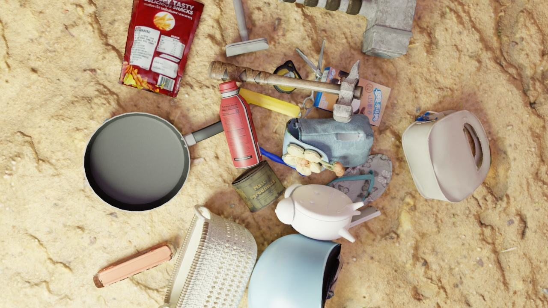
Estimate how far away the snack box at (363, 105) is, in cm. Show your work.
Edges: (320, 80), (387, 101)
Real size across the view ≈ 14.9 cm
Apparent size = √((387 - 320)² + (101 - 80)²) = 70 px
Focal length ≈ 390 px
Distance = focal length · real size / apparent size = 390 · 14.9 / 70 = 83.0 cm
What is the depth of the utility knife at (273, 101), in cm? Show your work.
Edges: (239, 93), (300, 112)
Real size across the view ≈ 13.8 cm
Apparent size = √((300 - 239)² + (112 - 93)²) = 64 px
Distance = focal length · real size / apparent size = 390 · 13.8 / 64 = 84.1 cm
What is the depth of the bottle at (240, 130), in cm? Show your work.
Edges: (227, 81), (249, 168)
Real size across the view ≈ 18.3 cm
Apparent size = √((249 - 227)² + (168 - 81)²) = 90 px
Distance = focal length · real size / apparent size = 390 · 18.3 / 90 = 79.3 cm
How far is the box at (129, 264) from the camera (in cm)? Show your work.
Edges: (93, 282), (176, 247)
Real size across the view ≈ 19.4 cm
Apparent size = √((176 - 93)² + (282 - 247)²) = 90 px
Distance = focal length · real size / apparent size = 390 · 19.4 / 90 = 84.1 cm
